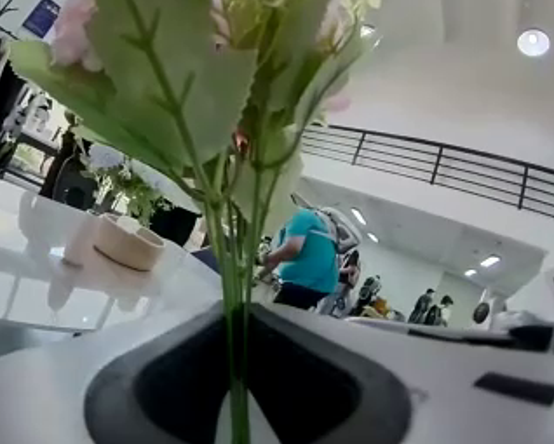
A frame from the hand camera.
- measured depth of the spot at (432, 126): 4.80 m.
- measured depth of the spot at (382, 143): 5.21 m.
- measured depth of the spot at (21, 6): 1.46 m.
